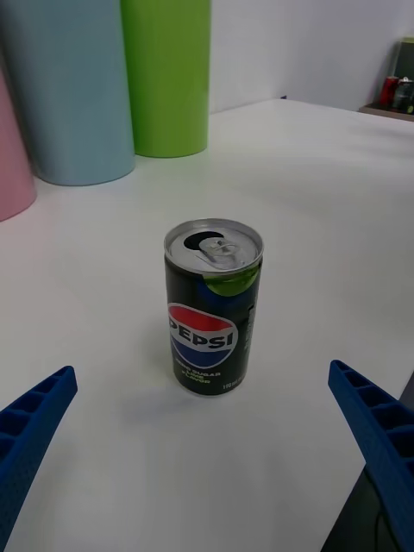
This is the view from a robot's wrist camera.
If I drew a straight line from the can at pixel (212, 310) to the surface at (221, 382), how long would it be?
A. 132 mm
B. 31 mm
C. 63 mm
D. 274 mm
C
How far is the surface at (18, 181) away from the surface at (147, 423)?
A. 344 mm
B. 672 mm
A
How far off is the surface at (128, 238) from the surface at (84, 354)?
A. 317 mm
B. 161 mm
C. 115 mm
D. 226 mm
B
